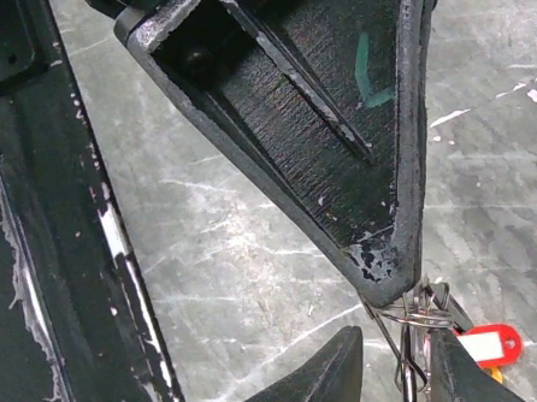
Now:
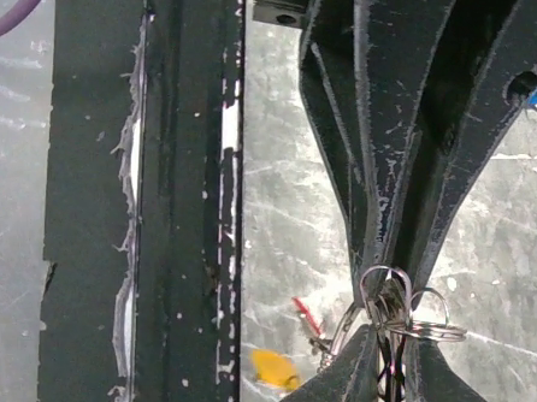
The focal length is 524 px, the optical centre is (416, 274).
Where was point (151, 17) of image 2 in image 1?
[0, 158]
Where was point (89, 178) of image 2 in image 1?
[2, 341]
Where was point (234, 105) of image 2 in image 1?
[108, 209]
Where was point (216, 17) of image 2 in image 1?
[60, 128]
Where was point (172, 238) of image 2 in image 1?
[99, 368]
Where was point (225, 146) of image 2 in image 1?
[115, 253]
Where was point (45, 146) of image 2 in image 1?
out of view
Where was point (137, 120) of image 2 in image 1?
[24, 265]
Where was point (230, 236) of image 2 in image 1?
[152, 343]
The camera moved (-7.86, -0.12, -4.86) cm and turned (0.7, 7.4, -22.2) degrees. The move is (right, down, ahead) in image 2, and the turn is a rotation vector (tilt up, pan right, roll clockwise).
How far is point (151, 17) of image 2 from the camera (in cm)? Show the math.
In image 1: (0, 158)
Lens distortion: too large to triangulate
Estimated depth ≈ 34.2 cm
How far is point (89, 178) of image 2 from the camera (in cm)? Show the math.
In image 1: (2, 341)
Lens distortion: too large to triangulate
Estimated depth ≈ 32.5 cm
